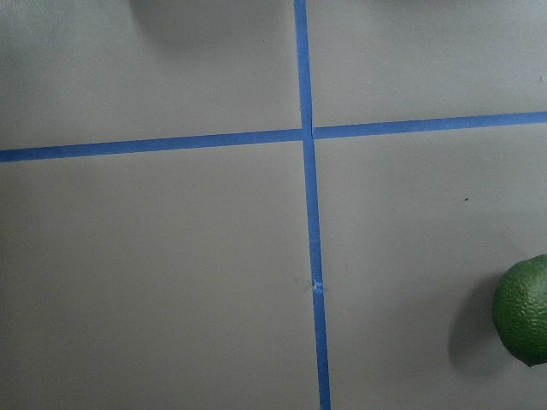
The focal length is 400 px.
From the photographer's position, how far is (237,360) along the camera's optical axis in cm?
35.5

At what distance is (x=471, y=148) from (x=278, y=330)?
23.2 cm

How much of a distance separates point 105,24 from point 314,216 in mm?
233

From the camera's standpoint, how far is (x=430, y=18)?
1.082 ft

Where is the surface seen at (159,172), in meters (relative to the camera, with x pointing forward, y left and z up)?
(0.335, 0.097, 0.029)

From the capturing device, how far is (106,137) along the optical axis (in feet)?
1.085

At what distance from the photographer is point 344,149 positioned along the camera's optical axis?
1.112 feet

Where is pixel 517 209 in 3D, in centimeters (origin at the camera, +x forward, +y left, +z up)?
(35.1, -21.5, -0.2)

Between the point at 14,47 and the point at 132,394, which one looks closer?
the point at 14,47

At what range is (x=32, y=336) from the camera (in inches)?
13.64

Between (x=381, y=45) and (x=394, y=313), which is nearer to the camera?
(x=381, y=45)

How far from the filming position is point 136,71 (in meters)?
0.326

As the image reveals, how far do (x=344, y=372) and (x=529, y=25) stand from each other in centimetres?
34.1

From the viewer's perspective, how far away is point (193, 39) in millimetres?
325

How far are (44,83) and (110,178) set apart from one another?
3.64 inches

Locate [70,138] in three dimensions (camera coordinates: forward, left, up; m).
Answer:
(0.330, 0.169, 0.057)

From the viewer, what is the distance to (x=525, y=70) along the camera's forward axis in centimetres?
33.7

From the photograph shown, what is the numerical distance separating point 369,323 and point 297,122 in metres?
0.189

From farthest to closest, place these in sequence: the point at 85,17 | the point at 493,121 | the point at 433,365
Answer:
the point at 433,365 > the point at 493,121 > the point at 85,17

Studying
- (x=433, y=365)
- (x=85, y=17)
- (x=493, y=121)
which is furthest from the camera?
(x=433, y=365)

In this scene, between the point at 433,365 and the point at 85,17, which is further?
the point at 433,365

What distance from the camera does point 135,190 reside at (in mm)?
336

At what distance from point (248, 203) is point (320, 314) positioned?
0.118 m
